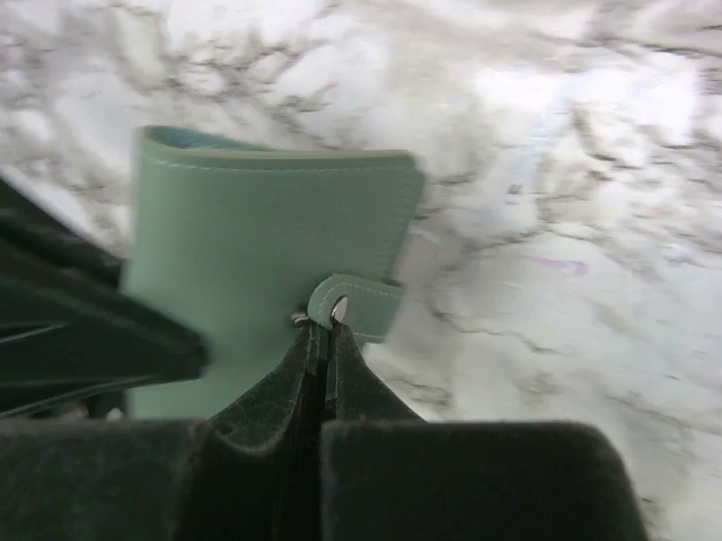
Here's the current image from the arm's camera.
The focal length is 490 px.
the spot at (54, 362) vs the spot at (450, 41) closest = The spot at (54, 362)
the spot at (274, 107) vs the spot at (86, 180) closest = The spot at (274, 107)
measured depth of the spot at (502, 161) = 201 millimeters
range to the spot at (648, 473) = 191 millimeters
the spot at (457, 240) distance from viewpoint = 212 millimeters
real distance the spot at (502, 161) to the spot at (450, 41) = 55 millimeters
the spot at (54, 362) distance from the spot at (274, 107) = 161 millimeters
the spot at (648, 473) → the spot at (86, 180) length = 341 millimeters
